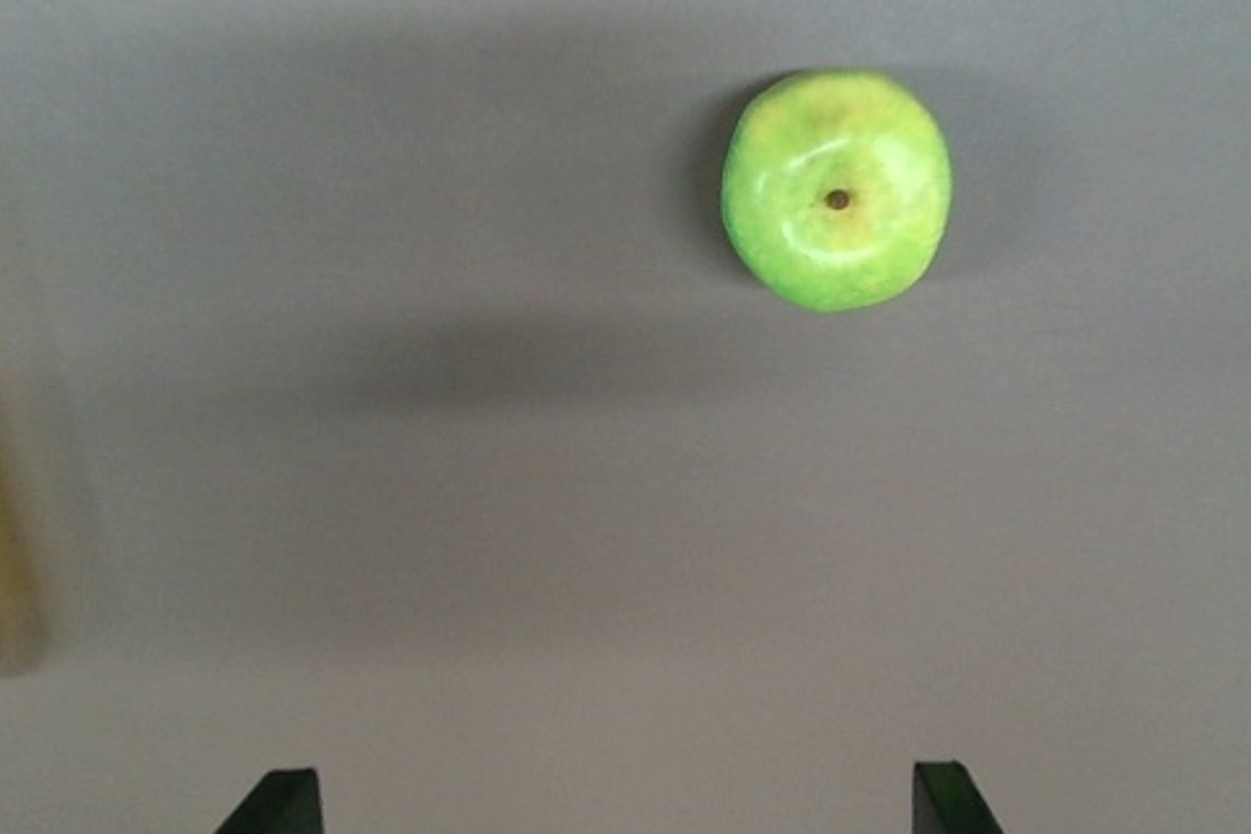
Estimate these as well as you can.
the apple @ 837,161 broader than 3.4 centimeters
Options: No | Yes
Yes
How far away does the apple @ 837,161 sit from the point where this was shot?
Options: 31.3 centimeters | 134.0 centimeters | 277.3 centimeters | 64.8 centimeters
31.3 centimeters
